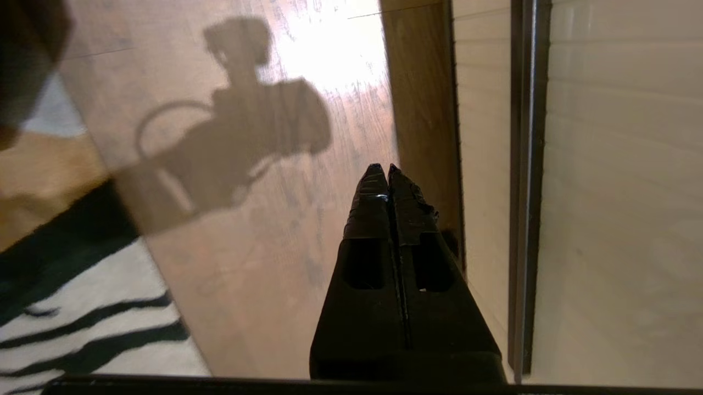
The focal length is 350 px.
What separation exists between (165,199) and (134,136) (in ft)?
0.303

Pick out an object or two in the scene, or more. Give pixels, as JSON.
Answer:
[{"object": "handle strip", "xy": [527, 164]}]

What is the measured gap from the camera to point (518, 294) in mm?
301

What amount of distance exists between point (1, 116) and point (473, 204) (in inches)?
22.19

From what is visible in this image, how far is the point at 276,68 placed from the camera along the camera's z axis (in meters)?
0.441

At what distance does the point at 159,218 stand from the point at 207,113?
173mm

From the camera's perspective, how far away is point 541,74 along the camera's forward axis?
8.46 inches

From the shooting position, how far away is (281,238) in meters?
0.545

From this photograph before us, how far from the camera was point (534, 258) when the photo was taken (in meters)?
0.273

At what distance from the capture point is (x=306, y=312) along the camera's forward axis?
61.3 centimetres

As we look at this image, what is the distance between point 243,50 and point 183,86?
88 mm

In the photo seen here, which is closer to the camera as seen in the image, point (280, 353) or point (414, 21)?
point (414, 21)

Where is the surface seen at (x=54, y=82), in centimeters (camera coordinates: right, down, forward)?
(-35.6, -13.9, 41.5)

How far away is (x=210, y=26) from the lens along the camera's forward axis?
1.361 feet

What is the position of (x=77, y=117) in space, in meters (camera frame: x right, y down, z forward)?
(-0.344, -0.101, 0.435)

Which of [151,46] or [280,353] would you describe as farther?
[280,353]

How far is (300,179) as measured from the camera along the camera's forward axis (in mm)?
507
